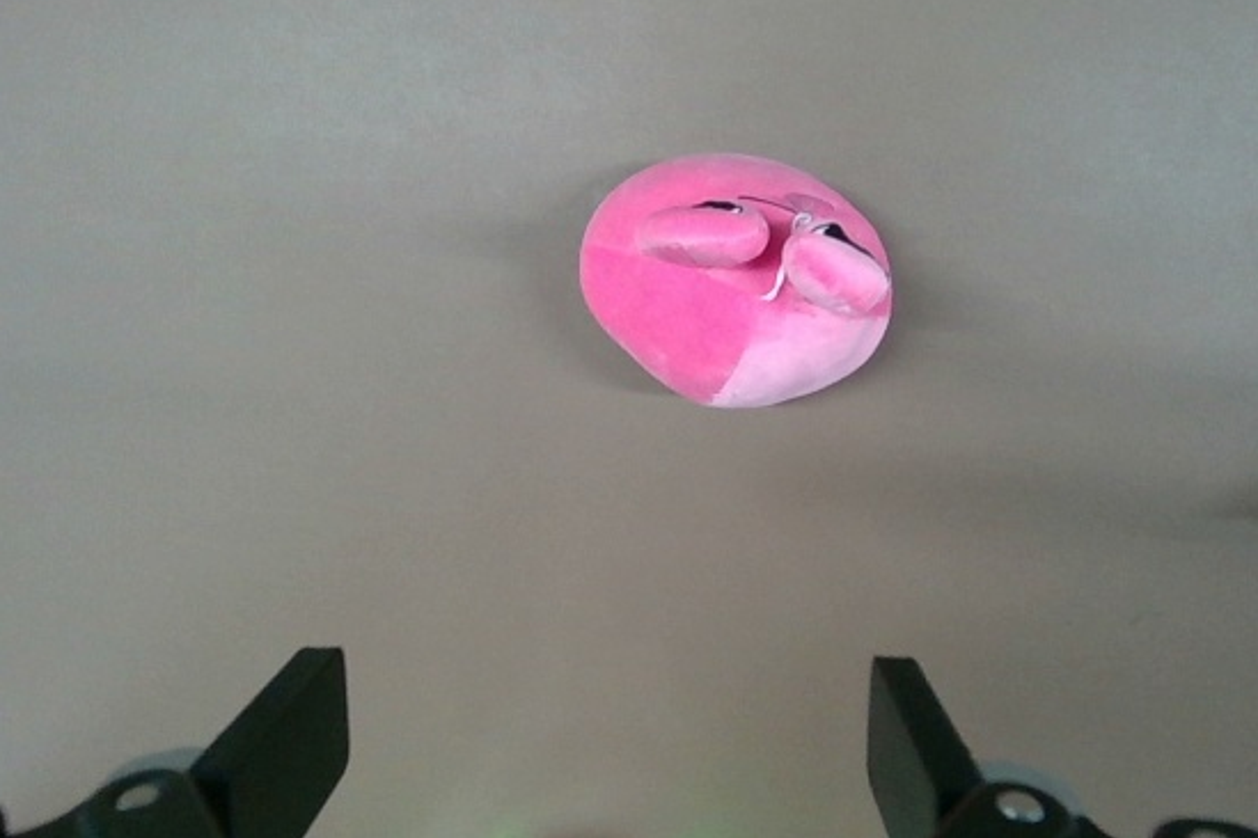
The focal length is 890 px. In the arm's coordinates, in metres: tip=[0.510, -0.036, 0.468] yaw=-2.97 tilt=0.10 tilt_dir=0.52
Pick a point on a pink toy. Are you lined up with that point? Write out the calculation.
Pink toy: at (736, 275)
Going straight down, the gripper lands at: (711, 385)
Gap right in the picture ≈ 0.020 m
Gap up in the picture ≈ 0.076 m
Picture right, in the arm's axes = (cos(yaw), sin(yaw)) = (cos(-2.97), sin(-2.97)) = (-0.985, -0.171)
Picture up, in the arm's axes = (-sin(yaw), cos(yaw)) = (0.171, -0.985)
Move = gap right · picture right + gap up · picture up = 0.020 · (-0.985, -0.171) + 0.076 · (0.171, -0.985) = (-0.007, -0.078) m
Goal = tip + move = (0.510, -0.036) + (-0.007, -0.078) = (0.503, -0.114) m
Length of the move = √((-0.007)² + (-0.078)²) = 0.078 m
Lined up (within 0.02 m)? 0.078 ≥ 0.02, so no
